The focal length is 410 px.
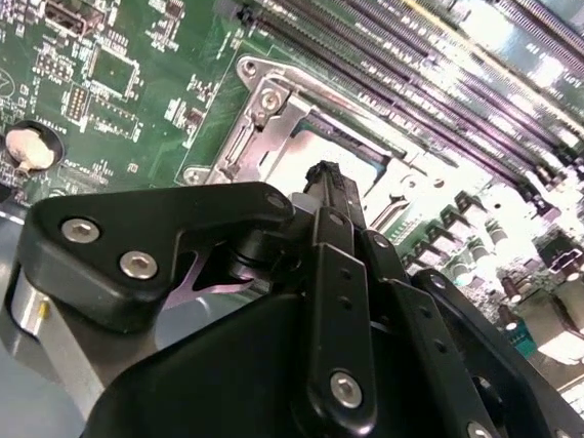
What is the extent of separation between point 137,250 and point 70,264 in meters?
0.012

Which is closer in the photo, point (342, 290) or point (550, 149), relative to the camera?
point (342, 290)

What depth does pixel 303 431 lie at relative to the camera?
0.062 m

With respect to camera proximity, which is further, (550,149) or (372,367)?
(550,149)

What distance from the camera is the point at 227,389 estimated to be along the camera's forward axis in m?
0.064

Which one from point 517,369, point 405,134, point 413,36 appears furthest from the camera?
point 405,134

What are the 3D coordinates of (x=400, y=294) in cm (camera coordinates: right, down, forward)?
(2.6, 1.8, 9.8)

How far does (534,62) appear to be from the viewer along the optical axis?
0.484ft

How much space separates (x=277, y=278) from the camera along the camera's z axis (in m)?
0.111

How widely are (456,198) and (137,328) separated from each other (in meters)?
0.154

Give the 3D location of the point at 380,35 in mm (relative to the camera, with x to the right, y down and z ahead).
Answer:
(32, -66, 144)

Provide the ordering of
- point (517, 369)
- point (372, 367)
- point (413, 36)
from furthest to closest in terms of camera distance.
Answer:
point (413, 36)
point (517, 369)
point (372, 367)

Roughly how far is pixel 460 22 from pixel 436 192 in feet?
0.236

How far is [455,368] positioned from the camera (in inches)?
3.14

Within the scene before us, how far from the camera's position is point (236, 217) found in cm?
10.2

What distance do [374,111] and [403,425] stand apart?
0.396 feet

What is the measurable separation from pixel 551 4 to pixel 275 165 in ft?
0.379

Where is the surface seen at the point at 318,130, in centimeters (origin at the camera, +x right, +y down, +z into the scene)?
(1.1, -3.6, 16.5)

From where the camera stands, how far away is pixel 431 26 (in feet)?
0.464

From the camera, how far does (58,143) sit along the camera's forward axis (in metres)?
0.180

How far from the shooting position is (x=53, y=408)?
288 millimetres

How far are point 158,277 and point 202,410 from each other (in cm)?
2.6

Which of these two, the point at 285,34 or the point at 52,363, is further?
the point at 285,34
